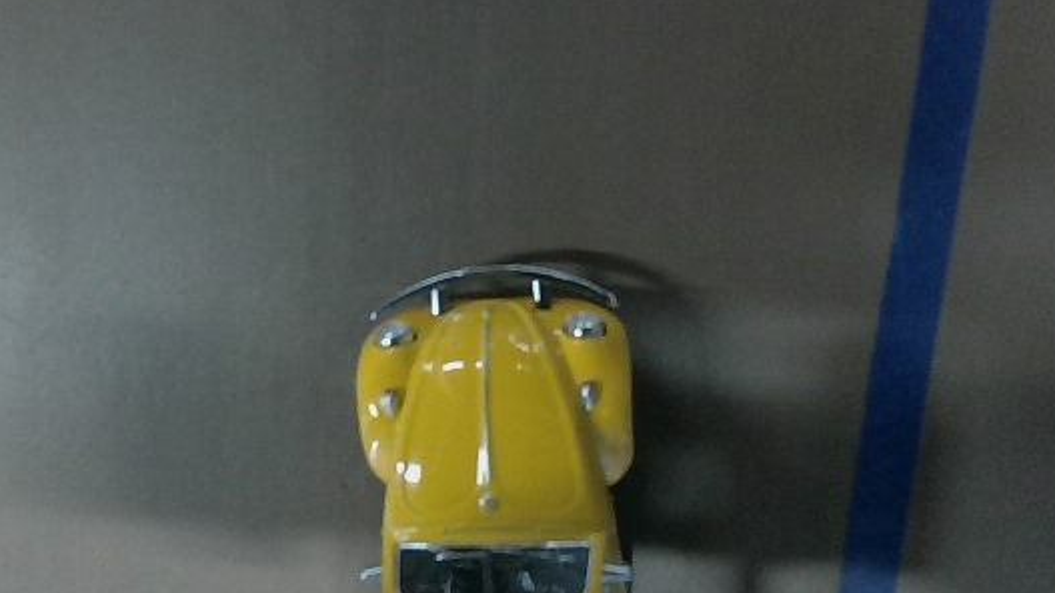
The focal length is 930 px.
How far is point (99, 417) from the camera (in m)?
0.194
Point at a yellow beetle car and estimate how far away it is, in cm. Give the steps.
Position in the image: (495, 367)
Edges: (383, 551), (617, 541)
Span in pixels = √((617 − 383)² + (551 − 541)²) = 234 px
Real span ≈ 3.8 cm
Depth = focal length × real span ÷ span in pixels = 930 × 3.8 ÷ 234 = 15.1 cm
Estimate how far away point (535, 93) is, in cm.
17.1
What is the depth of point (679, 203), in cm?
17.1
